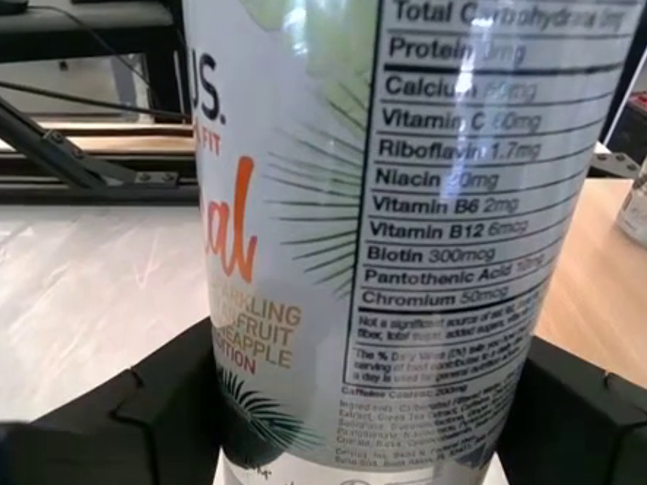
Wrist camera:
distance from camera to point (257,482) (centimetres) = 8.1
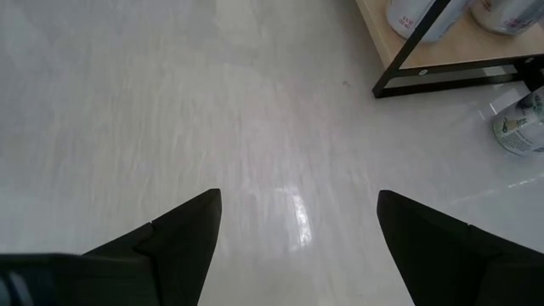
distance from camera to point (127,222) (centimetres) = 23.0
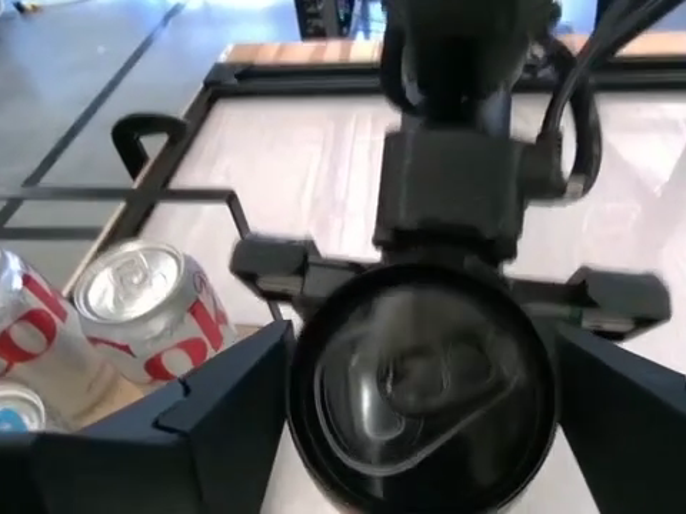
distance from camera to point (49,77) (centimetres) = 268.7
